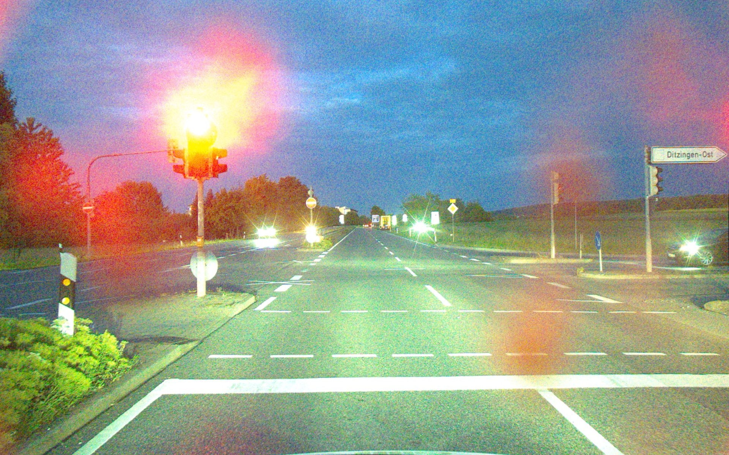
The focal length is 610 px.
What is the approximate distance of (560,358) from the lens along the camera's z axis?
7.09 metres

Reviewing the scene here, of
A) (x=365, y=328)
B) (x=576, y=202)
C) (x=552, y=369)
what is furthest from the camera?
(x=576, y=202)

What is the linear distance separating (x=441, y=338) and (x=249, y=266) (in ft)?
53.2

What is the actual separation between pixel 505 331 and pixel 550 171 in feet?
63.6

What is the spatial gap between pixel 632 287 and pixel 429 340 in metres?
9.71

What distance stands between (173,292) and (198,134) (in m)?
4.40

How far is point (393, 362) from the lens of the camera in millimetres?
6899

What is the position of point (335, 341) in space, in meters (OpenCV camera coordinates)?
(-0.47, 1.49, 8.15)

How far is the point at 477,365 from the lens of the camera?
6764 mm

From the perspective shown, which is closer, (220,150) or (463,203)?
(220,150)

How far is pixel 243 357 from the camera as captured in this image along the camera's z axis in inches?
280

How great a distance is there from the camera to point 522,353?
7.32 metres

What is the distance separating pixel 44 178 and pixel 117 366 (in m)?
36.5

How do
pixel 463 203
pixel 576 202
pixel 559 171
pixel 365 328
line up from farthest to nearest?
pixel 463 203
pixel 576 202
pixel 559 171
pixel 365 328

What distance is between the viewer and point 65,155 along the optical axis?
40.0 m

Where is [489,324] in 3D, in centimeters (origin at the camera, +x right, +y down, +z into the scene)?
(185, 150, 956)

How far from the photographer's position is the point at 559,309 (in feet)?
37.8

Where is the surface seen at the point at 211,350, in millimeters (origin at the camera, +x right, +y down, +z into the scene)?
(-1947, 1479, 7511)

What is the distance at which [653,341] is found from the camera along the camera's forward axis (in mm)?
8333

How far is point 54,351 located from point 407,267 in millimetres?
18241

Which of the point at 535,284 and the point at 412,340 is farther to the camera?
the point at 535,284

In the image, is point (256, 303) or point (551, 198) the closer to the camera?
point (256, 303)

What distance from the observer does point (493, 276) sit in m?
18.9
